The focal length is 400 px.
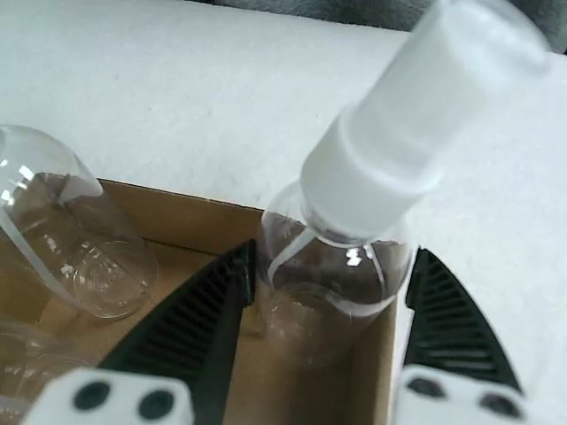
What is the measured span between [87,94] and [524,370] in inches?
11.68

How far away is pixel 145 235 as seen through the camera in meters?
0.197

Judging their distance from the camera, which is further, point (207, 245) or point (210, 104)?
point (210, 104)

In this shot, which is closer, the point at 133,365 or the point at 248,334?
the point at 133,365

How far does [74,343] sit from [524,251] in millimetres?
226

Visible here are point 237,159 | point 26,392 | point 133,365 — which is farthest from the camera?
point 237,159

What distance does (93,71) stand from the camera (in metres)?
0.280

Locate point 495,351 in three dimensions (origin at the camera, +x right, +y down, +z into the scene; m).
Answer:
(0.044, 0.030, 0.086)

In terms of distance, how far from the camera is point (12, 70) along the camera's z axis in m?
0.277

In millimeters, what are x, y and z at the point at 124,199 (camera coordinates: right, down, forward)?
(-70, -6, 167)

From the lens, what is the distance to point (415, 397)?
7.3 centimetres

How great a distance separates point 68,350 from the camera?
177mm

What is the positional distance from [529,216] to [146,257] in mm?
206

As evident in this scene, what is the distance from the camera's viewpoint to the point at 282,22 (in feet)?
1.025

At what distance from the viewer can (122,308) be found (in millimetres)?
183

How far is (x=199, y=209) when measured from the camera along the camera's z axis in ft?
0.531

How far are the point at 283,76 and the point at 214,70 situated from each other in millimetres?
49

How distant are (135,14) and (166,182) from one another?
0.172 meters

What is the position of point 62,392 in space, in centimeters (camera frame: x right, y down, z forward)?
(-4.1, 3.2, 7.1)

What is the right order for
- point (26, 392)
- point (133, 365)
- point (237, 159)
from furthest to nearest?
point (237, 159)
point (26, 392)
point (133, 365)

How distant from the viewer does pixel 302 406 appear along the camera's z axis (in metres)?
0.169

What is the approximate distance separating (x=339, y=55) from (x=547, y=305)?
0.210 meters

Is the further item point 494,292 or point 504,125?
point 504,125
